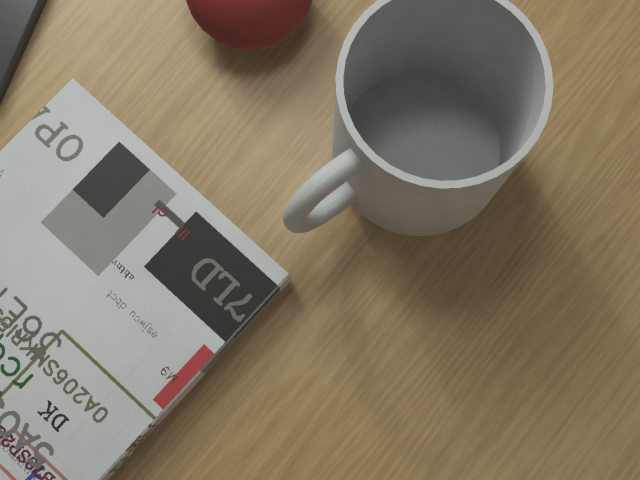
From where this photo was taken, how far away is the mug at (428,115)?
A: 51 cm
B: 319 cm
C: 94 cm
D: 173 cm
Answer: A
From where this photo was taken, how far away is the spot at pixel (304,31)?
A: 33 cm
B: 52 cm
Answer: B
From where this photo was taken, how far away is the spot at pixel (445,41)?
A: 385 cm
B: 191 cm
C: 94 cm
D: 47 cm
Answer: D
